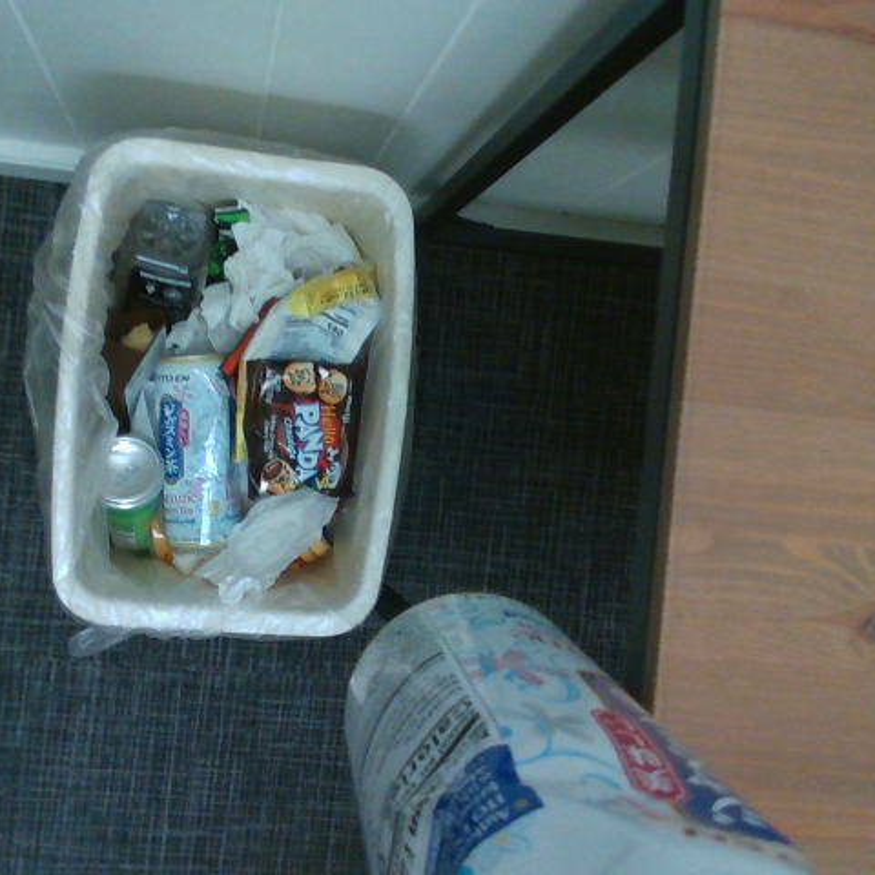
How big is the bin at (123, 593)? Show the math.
Real span ≈ 32.6 cm
Edges: (204, 634), (230, 145)
Apparent span = √((230 - 204)² + (634 - 145)²) = 490 px
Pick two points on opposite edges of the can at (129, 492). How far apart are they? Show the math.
Real span ≈ 3.6 cm
Edges: (105, 489), (157, 497)
Apparent span = √((157 - 105)² + (497 - 489)²) = 53 px
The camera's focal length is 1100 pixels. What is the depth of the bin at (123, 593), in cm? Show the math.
Depth = focal length × real span / apparent span = 1100 × 32.6 / 490 = 73.2 cm
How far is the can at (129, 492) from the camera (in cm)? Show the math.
Depth = focal length × real span / apparent span = 1100 × 3.6 / 53 = 74.7 cm
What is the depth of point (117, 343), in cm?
78.3
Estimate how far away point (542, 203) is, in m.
1.019
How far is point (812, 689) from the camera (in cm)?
40.4
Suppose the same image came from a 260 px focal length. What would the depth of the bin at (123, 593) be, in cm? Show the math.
Depth = focal length × real span / apparent span = 260 × 32.6 / 490 = 17.3 cm
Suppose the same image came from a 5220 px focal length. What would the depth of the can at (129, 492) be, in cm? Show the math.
Depth = focal length × real span / apparent span = 5220 × 3.6 / 53 = 354.6 cm
